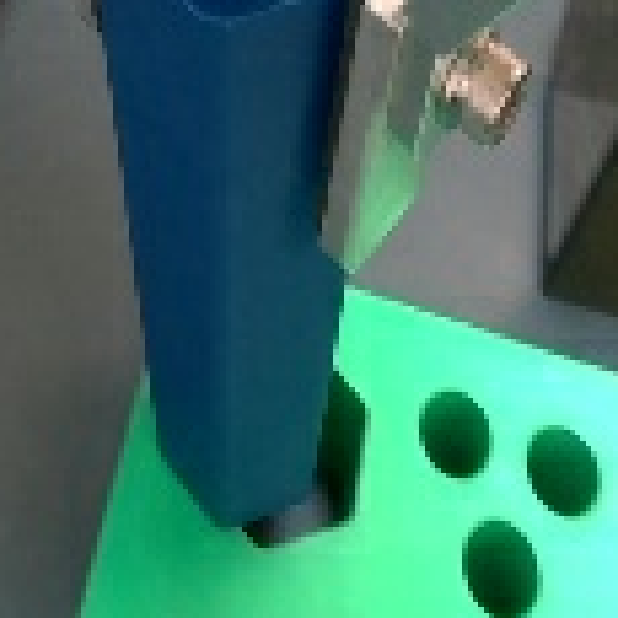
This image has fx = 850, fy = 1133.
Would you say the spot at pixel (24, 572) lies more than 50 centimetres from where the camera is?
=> No
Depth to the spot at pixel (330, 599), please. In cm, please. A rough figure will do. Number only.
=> 24
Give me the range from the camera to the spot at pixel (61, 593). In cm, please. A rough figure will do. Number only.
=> 27
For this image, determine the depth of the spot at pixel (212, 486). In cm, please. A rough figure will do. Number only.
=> 22
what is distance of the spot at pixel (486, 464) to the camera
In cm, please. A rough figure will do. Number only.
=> 26
